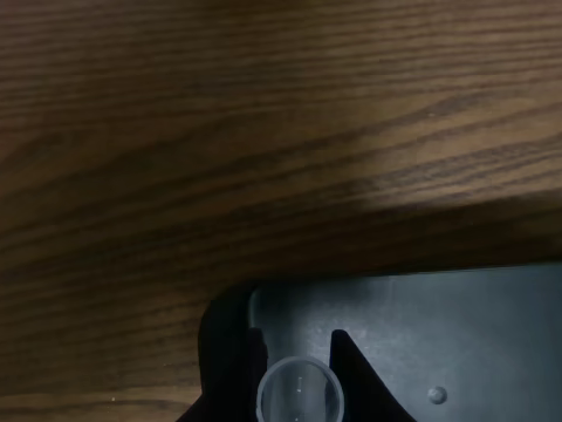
(1) Kindly provide the distance between the spot at pixel x=342, y=320 and the tray floor at x=480, y=341.
Solution: From the spot at pixel x=342, y=320 to the tray floor at x=480, y=341 it is 62mm.
(2) How far does the camera sit from the spot at pixel x=345, y=259?
Solution: From the lens, the spot at pixel x=345, y=259 is about 169mm away.
(3) What is the distance between the spot at pixel x=21, y=344 and the spot at pixel x=488, y=195, measured point to point?
Solution: The real-world distance between the spot at pixel x=21, y=344 and the spot at pixel x=488, y=195 is approximately 226mm.
(4) What distance is the tray floor at x=480, y=341 from the camera at?
Solution: Seen from the camera, the tray floor at x=480, y=341 lies at a depth of 163mm.
(5) For this image, determine the depth of the spot at pixel x=241, y=269.
Solution: Seen from the camera, the spot at pixel x=241, y=269 lies at a depth of 173mm.
(6) How far does the camera sit from the spot at pixel x=342, y=320?
Solution: The distance between the lens and the spot at pixel x=342, y=320 is 167mm.
(7) How far away from the viewer does the spot at pixel x=24, y=314 sit?
Solution: Along the camera's viewing axis, the spot at pixel x=24, y=314 is 181mm out.
